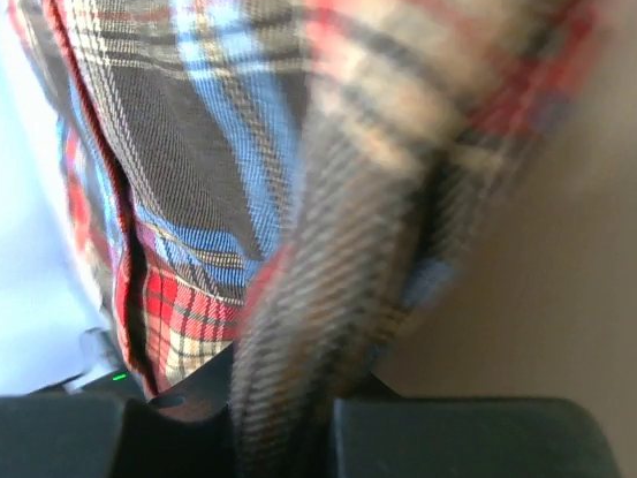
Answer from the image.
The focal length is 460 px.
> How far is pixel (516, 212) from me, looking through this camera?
approx. 88 millimetres
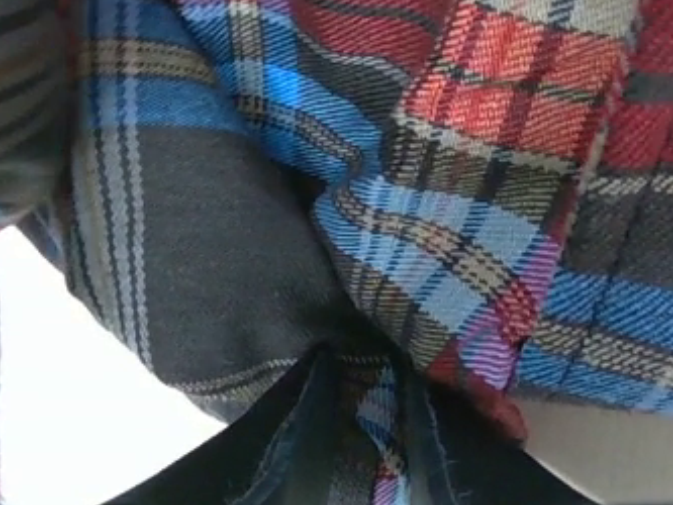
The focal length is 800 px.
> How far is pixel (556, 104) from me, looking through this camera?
approx. 90 millimetres
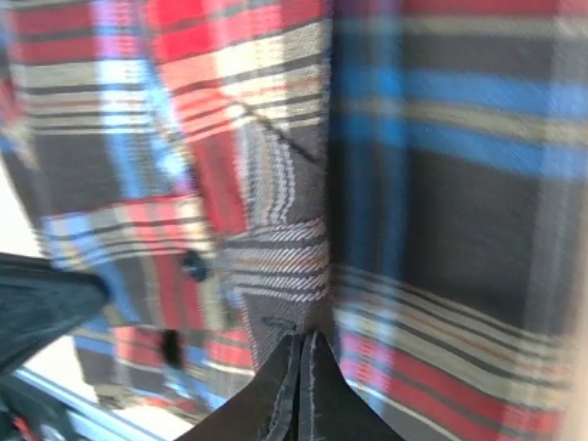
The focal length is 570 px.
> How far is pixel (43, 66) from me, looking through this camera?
approx. 194 millimetres
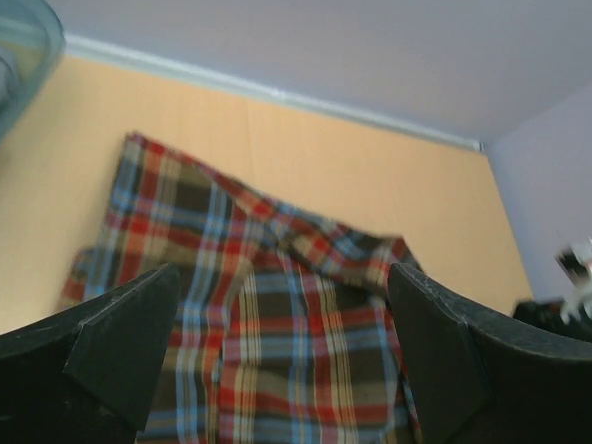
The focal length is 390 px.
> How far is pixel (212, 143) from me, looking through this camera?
approx. 534 millimetres
